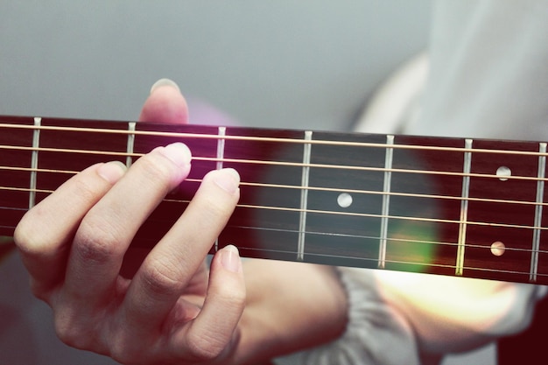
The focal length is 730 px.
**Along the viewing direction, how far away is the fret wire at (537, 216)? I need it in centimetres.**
25.5 cm.

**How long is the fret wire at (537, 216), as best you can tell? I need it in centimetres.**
4.9 cm.

